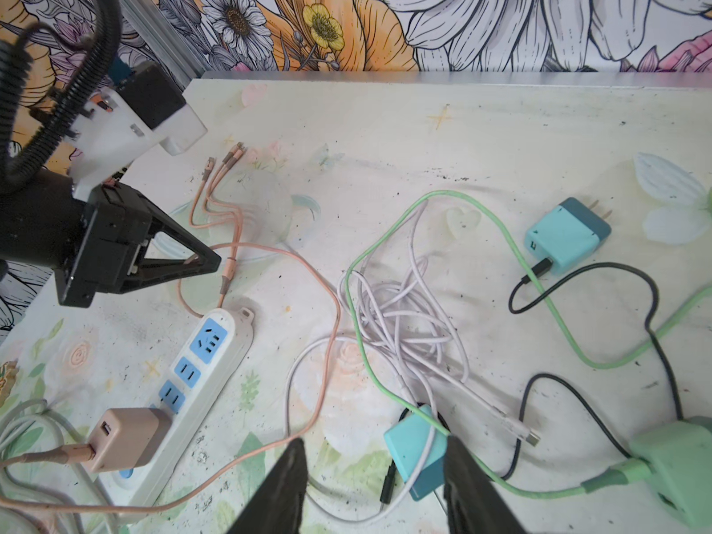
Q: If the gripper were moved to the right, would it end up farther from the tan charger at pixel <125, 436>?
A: Yep
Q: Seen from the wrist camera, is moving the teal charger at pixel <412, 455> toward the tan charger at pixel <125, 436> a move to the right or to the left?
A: left
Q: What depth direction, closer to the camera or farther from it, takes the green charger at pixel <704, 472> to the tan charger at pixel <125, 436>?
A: farther
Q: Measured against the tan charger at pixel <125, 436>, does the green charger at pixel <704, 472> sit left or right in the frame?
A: right
